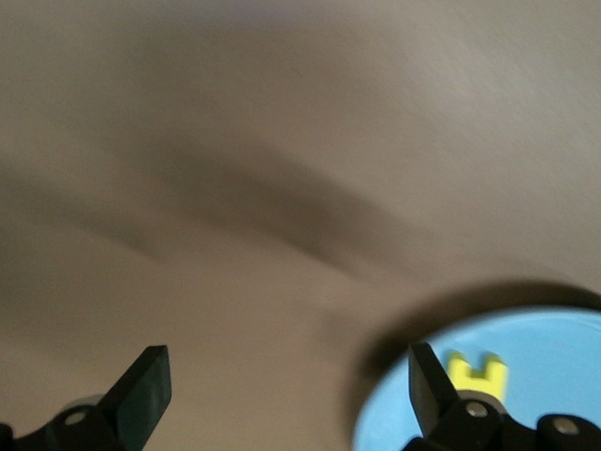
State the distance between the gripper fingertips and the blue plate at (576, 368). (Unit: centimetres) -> ~17.1 centimetres.
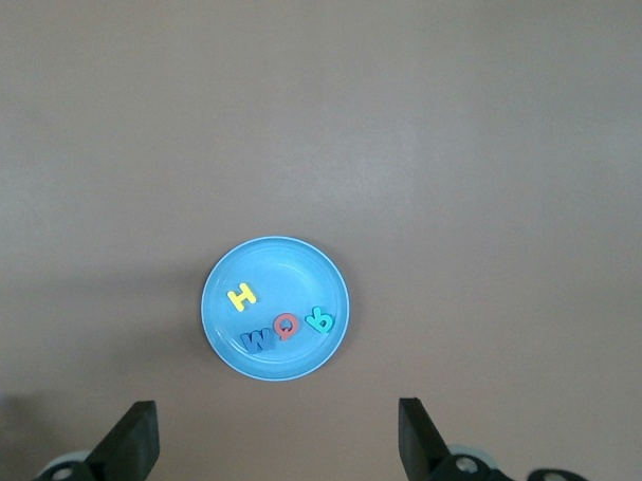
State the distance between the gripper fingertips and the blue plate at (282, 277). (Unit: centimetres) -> ~39.8 centimetres.
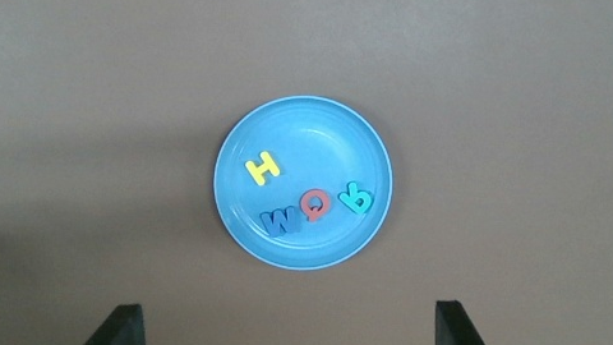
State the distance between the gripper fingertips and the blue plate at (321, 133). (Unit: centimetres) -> ~39.9 centimetres.
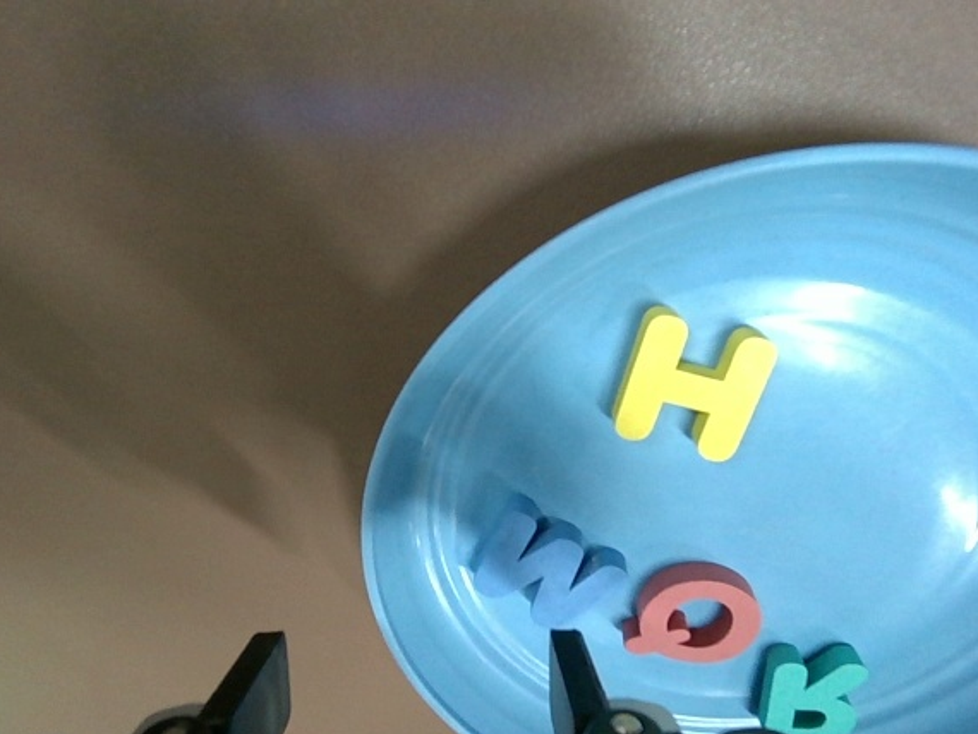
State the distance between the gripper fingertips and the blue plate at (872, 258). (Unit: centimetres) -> ~13.6 centimetres.
